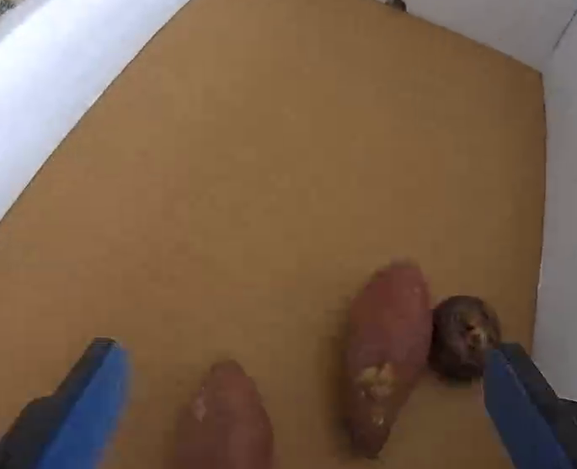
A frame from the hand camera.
Answer this for the image: pixel (x=429, y=207) closer to the camera than pixel (x=28, y=199)?
A: Yes
B: No
-> B
distance from camera to the white-walled box located at (x=40, y=119)?
A: 161 cm
B: 87 cm
C: 25 cm
D: 47 cm
-> C
Which is the far one, pixel (x=275, y=157) or pixel (x=469, y=10)?
A: pixel (x=275, y=157)
B: pixel (x=469, y=10)
-> B
Where along the depth axis is pixel (x=296, y=220), counting from the camera?
A: 40 cm
B: 28 cm
-> B
Estimate how far from the lens pixel (x=141, y=202) is.
A: 27 cm
B: 53 cm
C: 7 cm
D: 14 cm
-> A
Pixel (x=296, y=220) is how far from the white-walled box located at (x=40, y=119)?
A: 2 cm
B: 7 cm
C: 4 cm
D: 15 cm
-> D
Need depth of pixel (x=555, y=454) from the camera.
A: 5 cm
B: 7 cm
-> B
